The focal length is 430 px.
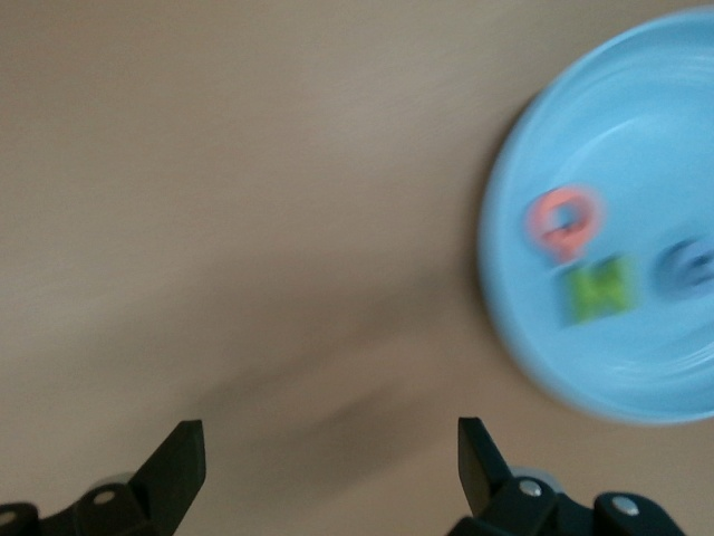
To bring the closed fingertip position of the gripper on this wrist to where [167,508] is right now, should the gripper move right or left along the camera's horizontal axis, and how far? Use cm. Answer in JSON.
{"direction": "left", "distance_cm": 4.3}

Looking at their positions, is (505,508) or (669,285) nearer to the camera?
(505,508)

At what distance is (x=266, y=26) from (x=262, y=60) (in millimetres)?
16

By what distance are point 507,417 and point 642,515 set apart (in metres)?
0.158

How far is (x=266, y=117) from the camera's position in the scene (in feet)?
0.706

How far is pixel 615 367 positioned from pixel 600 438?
4.7cm

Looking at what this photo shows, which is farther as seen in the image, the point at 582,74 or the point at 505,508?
the point at 582,74

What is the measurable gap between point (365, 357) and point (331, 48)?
0.160 metres

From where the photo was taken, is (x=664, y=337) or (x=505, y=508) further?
(x=664, y=337)

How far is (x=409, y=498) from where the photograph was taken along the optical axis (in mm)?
251

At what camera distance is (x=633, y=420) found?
0.745 feet

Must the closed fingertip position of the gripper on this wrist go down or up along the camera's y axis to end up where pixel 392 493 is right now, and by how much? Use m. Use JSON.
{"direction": "down", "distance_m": 0.070}

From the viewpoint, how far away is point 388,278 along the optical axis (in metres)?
0.229

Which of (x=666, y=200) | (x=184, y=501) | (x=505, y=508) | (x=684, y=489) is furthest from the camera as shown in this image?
(x=684, y=489)

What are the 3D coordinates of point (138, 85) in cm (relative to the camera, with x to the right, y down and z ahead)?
(-10.9, -9.1, 21.1)

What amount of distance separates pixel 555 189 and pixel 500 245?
4.0 centimetres

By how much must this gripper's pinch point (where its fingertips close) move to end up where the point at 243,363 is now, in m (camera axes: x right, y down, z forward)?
(-0.052, -0.009, 0.071)

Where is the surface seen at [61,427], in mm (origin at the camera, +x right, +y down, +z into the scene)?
(-164, 87, 236)

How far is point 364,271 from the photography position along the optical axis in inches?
9.00

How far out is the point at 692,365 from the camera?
9.25 inches

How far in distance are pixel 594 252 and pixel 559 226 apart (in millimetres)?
26

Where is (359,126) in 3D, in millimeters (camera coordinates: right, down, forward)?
(0, -72, 217)

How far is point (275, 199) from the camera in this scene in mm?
221

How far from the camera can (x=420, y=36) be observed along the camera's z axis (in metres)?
0.212

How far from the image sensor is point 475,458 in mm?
123

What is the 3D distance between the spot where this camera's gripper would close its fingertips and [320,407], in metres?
0.079

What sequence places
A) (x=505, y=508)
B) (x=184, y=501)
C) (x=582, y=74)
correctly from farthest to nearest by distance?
1. (x=582, y=74)
2. (x=184, y=501)
3. (x=505, y=508)
